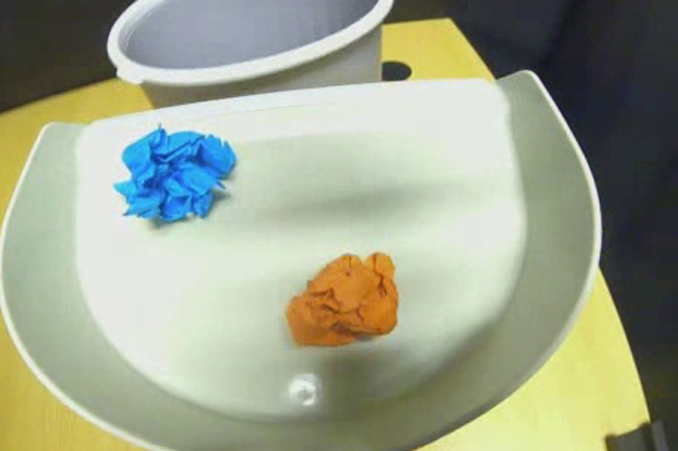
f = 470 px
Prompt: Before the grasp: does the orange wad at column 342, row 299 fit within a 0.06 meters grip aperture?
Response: Yes.

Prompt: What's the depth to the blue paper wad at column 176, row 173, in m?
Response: Approx. 0.177 meters.

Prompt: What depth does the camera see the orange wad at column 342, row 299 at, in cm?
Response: Approx. 15.4 centimeters.

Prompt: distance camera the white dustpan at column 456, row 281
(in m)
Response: Approx. 0.155 meters.

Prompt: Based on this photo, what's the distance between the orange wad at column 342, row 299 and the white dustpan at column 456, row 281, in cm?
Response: Approx. 4.1 centimeters.

